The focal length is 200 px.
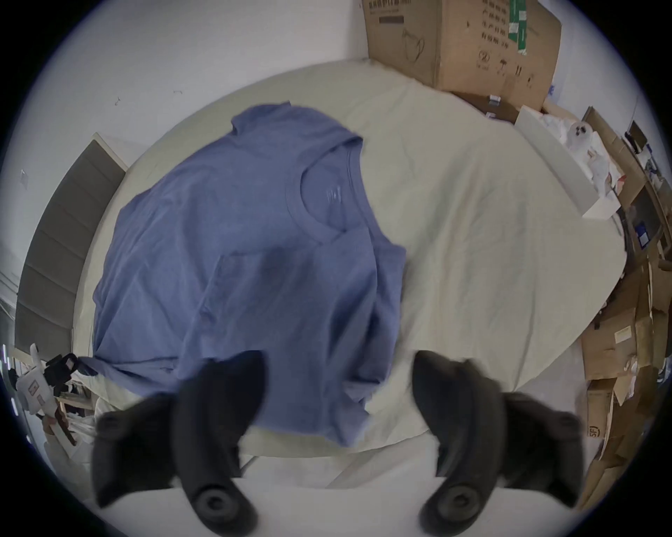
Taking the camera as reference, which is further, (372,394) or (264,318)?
(264,318)

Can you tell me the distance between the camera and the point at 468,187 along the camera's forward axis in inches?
7.96

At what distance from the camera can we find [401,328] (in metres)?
0.158

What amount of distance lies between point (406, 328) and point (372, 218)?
0.115 metres

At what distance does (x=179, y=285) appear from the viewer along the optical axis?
210mm

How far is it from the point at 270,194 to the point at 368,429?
0.918 feet

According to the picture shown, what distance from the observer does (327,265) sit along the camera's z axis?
0.188 metres

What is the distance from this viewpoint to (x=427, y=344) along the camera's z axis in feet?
0.490

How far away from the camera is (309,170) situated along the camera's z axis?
245 mm

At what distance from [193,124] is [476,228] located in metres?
0.931

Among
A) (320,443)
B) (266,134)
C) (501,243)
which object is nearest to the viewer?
(320,443)

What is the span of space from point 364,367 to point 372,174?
21.5 cm

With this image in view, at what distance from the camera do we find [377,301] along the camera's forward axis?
0.546 feet

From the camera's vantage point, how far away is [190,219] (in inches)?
9.97

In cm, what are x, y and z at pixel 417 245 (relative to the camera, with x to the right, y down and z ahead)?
(7.9, -2.2, 18.3)

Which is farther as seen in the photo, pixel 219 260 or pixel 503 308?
pixel 219 260

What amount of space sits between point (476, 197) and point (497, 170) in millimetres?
93

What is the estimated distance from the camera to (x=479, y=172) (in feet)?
0.690

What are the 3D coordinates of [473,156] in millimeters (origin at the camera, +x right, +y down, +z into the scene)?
(211, -173, 224)

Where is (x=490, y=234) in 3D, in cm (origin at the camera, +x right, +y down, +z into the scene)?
(17.1, -3.8, 17.6)

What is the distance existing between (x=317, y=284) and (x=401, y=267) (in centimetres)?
7.9

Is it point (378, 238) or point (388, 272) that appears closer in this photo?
point (388, 272)

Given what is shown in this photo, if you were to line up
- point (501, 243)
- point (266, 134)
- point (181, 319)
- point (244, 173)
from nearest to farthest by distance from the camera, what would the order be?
point (501, 243), point (181, 319), point (244, 173), point (266, 134)
